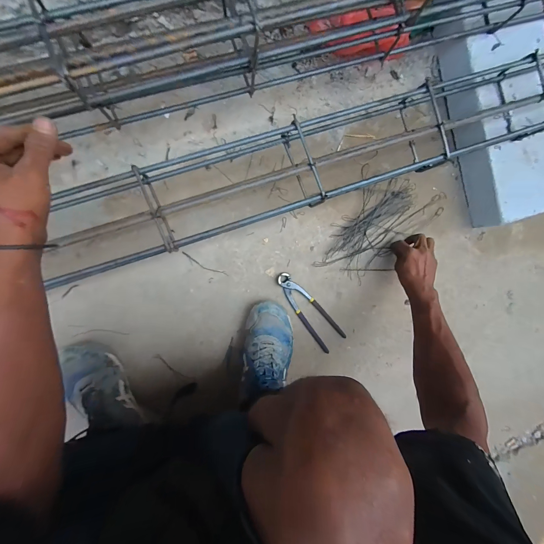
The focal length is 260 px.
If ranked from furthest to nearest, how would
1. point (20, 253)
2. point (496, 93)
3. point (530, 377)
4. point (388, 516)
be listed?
point (530, 377) > point (496, 93) > point (20, 253) > point (388, 516)

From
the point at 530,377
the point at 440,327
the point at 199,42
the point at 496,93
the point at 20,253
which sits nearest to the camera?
the point at 20,253

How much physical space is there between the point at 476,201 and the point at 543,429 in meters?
0.686

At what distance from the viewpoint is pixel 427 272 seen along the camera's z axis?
0.514m

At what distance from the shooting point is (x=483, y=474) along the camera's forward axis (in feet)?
0.861

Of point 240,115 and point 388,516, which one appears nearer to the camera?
point 388,516

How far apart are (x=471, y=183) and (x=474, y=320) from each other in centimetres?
34.5

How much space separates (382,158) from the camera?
1.969ft

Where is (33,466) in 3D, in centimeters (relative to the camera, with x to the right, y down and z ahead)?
(-22.1, 18.0, 23.8)

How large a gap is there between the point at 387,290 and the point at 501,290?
12.70 inches

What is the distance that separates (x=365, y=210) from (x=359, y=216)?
0.72 inches

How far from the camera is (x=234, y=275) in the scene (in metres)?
0.567

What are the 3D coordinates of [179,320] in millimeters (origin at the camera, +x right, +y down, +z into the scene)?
(-202, 106, 560)

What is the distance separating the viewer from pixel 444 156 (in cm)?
46.9

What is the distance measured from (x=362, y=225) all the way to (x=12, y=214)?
56.5 centimetres

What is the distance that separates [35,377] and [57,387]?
0.026 m

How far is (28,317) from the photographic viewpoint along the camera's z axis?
10.03 inches

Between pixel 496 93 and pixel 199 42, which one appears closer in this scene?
pixel 199 42

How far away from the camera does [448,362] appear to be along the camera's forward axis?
0.393m

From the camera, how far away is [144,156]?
532 millimetres

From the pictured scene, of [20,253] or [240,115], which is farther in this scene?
[240,115]

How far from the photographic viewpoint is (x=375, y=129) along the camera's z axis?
0.586 meters

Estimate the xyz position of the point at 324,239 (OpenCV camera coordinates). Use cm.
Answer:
(12.0, -7.4, 59.3)
